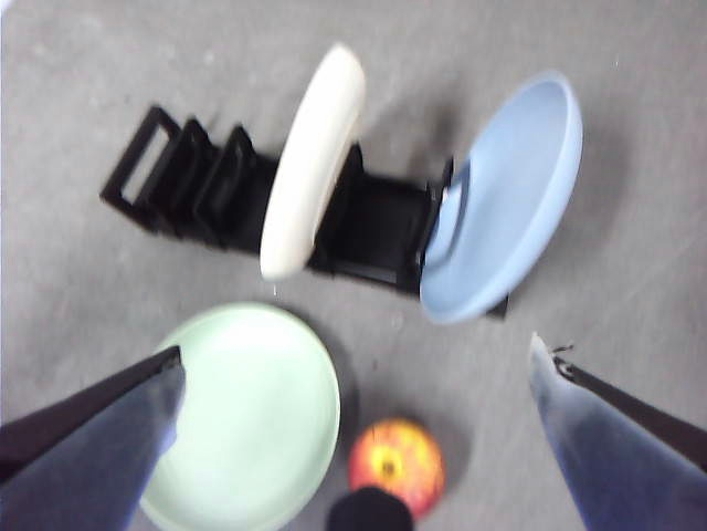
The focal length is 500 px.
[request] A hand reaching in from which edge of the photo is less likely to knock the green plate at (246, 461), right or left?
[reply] right
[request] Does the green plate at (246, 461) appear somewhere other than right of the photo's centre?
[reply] yes
